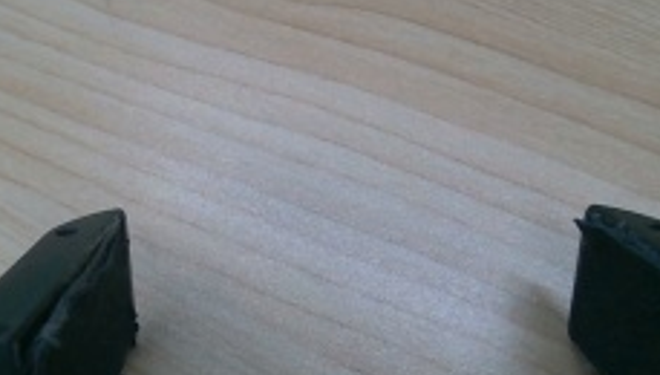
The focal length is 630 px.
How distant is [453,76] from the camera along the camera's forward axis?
0.439ft

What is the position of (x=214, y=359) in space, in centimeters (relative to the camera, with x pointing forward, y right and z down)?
(10.0, -1.9, 2.8)

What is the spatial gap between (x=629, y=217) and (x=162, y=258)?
0.074 m

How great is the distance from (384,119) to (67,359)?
0.080 meters

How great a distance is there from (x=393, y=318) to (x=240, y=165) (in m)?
0.041

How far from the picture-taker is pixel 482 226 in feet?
0.379

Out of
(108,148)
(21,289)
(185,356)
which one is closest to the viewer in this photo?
(21,289)

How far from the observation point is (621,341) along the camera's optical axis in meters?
0.079

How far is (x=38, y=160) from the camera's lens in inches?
4.67

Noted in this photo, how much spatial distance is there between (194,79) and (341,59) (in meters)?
0.031

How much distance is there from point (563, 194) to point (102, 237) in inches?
3.30

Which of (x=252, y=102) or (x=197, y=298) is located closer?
(x=197, y=298)

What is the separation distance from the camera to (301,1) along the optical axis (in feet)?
0.469

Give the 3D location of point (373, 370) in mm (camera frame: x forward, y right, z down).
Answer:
(100, 7, 29)

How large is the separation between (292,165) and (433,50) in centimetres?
4.2

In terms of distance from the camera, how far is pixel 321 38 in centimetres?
13.8

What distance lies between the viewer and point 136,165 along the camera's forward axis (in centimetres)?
11.9

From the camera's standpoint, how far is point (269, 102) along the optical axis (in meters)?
0.128

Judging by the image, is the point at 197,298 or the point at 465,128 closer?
the point at 197,298

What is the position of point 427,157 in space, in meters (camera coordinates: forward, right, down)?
(0.123, 0.019, -0.006)

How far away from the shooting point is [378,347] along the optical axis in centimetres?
10.2

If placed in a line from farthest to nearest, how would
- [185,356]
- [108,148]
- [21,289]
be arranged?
[108,148] → [185,356] → [21,289]
